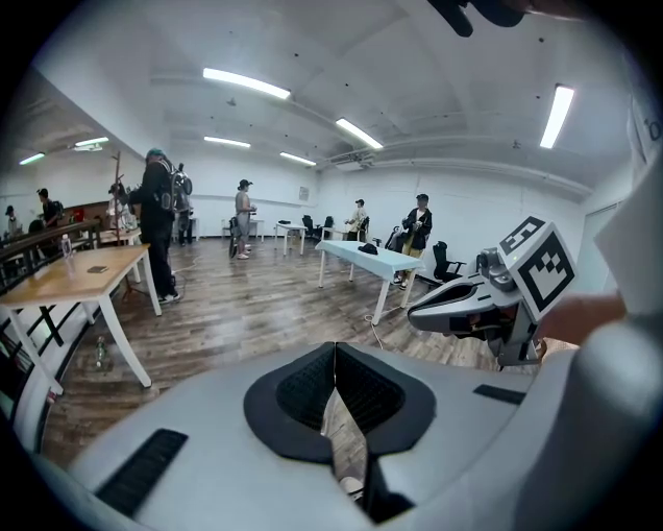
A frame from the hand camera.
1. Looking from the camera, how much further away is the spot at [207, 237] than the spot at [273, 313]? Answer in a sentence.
Relative to the camera, the spot at [207, 237] is deeper than the spot at [273, 313] by 2.91 m.
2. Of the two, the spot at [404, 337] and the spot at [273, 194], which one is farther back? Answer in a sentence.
Between the spot at [404, 337] and the spot at [273, 194], the object deeper in the scene is the spot at [273, 194].
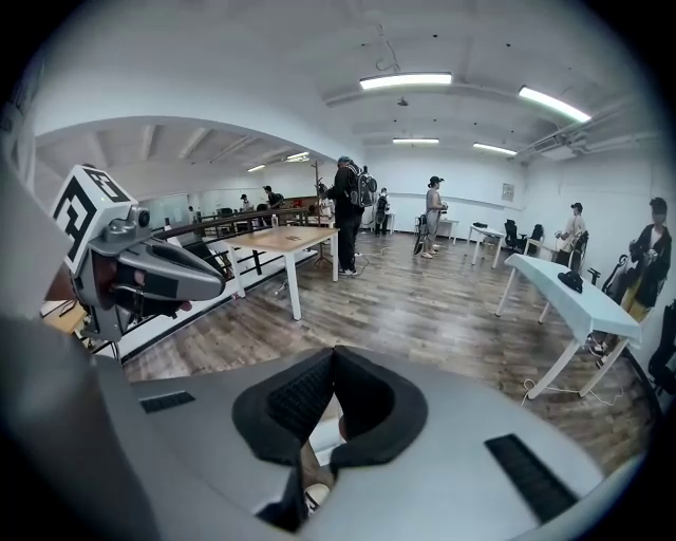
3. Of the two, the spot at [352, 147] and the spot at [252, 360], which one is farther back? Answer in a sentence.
Between the spot at [352, 147] and the spot at [252, 360], the object deeper in the scene is the spot at [352, 147].
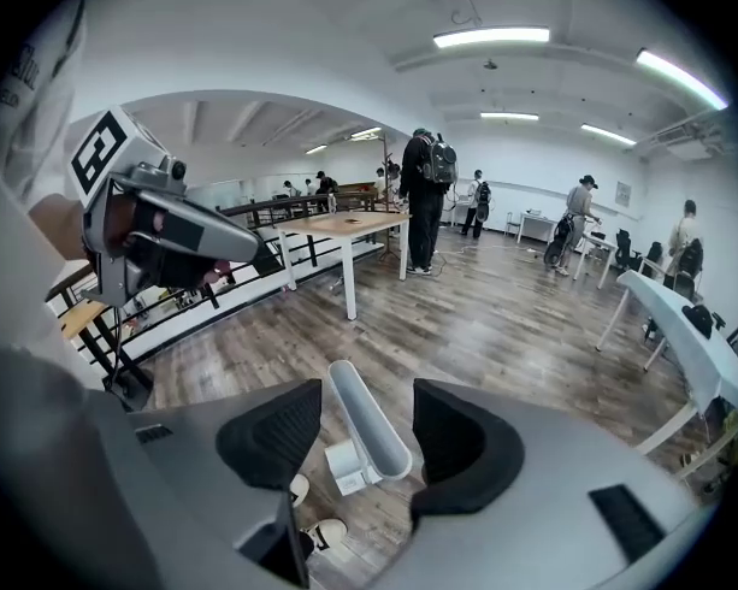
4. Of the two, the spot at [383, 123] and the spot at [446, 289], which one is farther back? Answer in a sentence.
Between the spot at [383, 123] and the spot at [446, 289], the object deeper in the scene is the spot at [383, 123].
